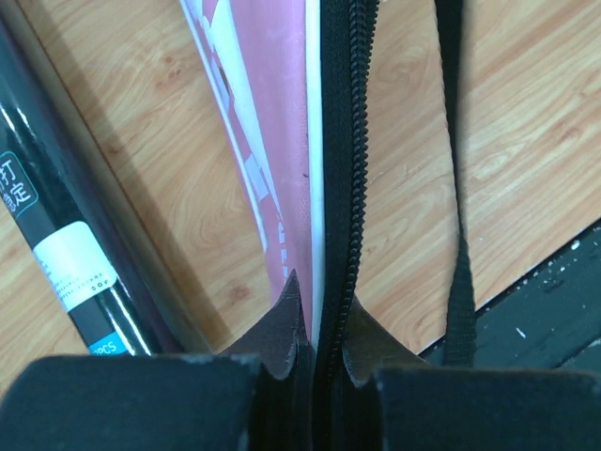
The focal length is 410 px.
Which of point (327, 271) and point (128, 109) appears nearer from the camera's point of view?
point (327, 271)

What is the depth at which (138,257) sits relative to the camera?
0.268 metres

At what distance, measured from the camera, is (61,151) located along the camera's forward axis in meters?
0.261

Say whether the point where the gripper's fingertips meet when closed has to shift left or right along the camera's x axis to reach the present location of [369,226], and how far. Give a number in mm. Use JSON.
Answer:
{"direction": "right", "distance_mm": 42}

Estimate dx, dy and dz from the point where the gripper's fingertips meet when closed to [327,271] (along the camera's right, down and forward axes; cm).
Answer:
(-0.2, -0.9, -6.4)

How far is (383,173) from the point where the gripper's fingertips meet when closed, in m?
0.154

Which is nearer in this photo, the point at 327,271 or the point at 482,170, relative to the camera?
the point at 327,271

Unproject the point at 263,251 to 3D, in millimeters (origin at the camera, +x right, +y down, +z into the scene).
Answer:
(-26, 18, 289)

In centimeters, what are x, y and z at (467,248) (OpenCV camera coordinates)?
(11.8, 1.6, 27.9)

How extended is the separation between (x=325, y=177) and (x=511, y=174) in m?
0.237

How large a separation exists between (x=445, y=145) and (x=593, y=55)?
0.115 meters

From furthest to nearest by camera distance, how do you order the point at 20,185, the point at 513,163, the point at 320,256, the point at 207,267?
1. the point at 207,267
2. the point at 513,163
3. the point at 20,185
4. the point at 320,256

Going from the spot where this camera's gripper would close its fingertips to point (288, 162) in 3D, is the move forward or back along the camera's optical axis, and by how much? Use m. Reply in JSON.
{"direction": "back", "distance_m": 0.059}

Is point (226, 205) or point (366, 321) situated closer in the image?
point (366, 321)

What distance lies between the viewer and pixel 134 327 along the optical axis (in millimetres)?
249

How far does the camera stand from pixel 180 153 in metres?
0.302

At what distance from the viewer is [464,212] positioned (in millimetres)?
278

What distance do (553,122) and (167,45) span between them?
0.278 m

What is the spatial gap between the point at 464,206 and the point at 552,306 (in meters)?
0.093

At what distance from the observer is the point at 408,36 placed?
0.909 feet

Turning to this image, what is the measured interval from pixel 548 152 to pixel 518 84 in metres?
0.051

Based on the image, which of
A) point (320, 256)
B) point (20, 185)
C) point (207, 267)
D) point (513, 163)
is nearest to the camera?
point (320, 256)

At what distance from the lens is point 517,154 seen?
271 mm

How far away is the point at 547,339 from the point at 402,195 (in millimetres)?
143

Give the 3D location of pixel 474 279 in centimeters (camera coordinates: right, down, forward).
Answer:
(12.3, 3.8, 27.9)

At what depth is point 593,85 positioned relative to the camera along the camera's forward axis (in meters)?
0.262

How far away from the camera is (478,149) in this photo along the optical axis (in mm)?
274
